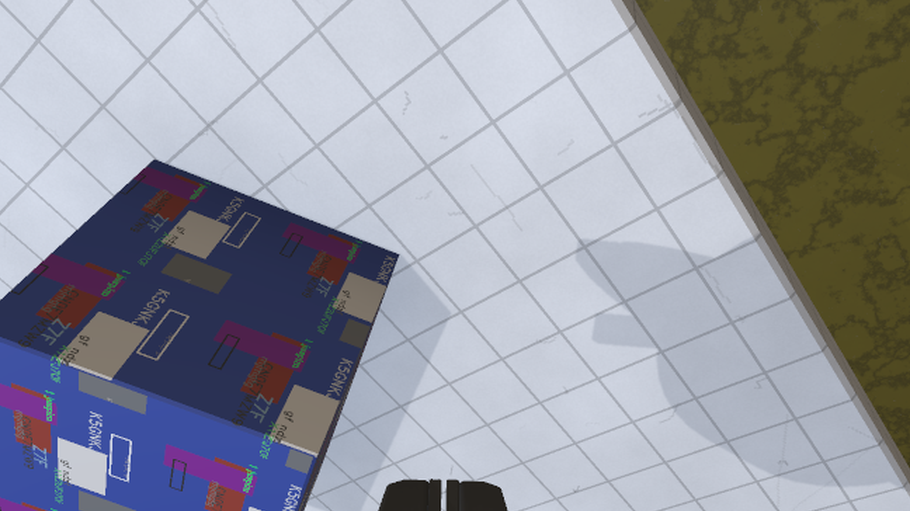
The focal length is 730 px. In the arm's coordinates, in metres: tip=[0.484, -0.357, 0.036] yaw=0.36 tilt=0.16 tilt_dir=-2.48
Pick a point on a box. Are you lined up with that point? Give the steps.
Box: pixel (172, 405)
Where the gripper would land: (516, 162)
Gap right in the picture ≈ -0.070 m
Gap up in the picture ≈ -0.025 m
Picture right, in the arm's axes = (cos(yaw), sin(yaw)) = (cos(0.36), sin(0.36)) = (0.936, 0.352)
Picture up, in the arm's axes = (-sin(yaw), cos(yaw)) = (-0.352, 0.936)
Move = gap right × picture right + gap up × picture up = -0.070 × (0.936, 0.352) + (-0.025) × (-0.352, 0.936) = (-0.057, -0.048) m
Target = tip + move = (0.484, -0.357) + (-0.057, -0.048) = (0.427, -0.405) m
Length of the move = √((-0.057)² + (-0.048)²) = 0.075 m
Lined up (within 0.02 m)? 0.075 ≥ 0.02, so no
